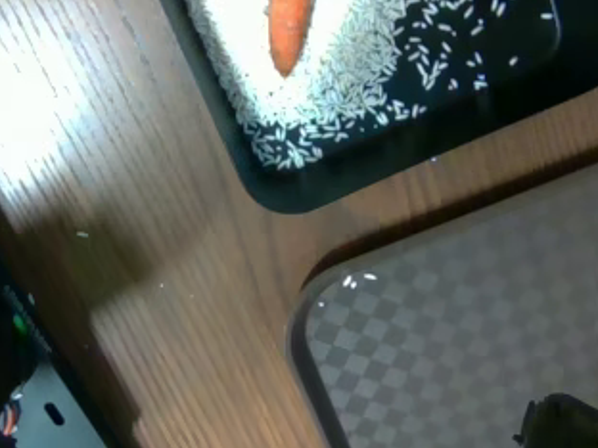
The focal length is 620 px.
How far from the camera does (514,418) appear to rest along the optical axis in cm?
40.0

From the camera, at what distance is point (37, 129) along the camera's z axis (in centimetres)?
30.4

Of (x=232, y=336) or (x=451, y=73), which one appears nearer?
(x=451, y=73)

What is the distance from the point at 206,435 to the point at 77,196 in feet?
0.547

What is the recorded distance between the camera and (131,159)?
0.316 metres

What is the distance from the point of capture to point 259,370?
0.368 m

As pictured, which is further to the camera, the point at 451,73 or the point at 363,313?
the point at 363,313

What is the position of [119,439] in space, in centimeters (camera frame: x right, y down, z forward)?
(-10.9, 13.0, 36.8)

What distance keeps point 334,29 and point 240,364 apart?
0.194 metres

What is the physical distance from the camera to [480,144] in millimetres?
341

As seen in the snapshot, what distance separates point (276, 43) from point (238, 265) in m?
0.122

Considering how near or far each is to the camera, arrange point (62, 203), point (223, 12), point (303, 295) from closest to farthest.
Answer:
point (223, 12) → point (62, 203) → point (303, 295)

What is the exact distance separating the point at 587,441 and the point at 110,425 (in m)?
0.334

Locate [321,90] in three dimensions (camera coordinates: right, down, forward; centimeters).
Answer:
(1.0, -6.7, 31.5)

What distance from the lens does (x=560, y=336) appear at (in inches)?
15.18

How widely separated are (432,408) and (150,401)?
170 mm

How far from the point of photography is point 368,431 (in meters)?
0.390

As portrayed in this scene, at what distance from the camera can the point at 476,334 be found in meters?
0.377

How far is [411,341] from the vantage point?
372mm

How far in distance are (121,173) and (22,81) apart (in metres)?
0.067

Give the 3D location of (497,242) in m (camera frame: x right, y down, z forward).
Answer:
(0.109, 0.010, 0.359)

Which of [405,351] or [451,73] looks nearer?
[451,73]

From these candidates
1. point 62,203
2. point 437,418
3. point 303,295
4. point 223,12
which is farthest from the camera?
point 437,418
